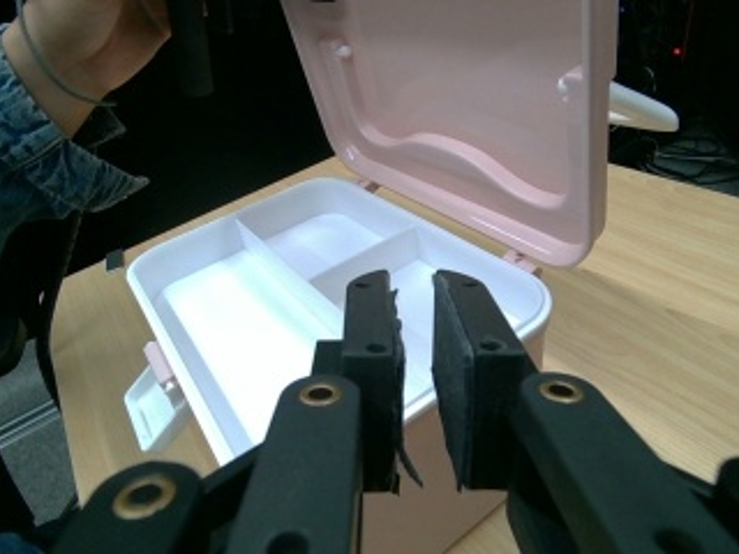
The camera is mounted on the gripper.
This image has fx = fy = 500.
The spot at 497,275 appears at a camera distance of 25.1 cm.
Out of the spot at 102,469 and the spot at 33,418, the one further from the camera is the spot at 33,418.
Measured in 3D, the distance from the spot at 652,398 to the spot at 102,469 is 38.1 cm.
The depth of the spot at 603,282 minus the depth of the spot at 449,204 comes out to 12.4 cm.
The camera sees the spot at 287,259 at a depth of 33.1 cm.
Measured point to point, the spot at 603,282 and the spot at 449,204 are 20.0 cm apart.
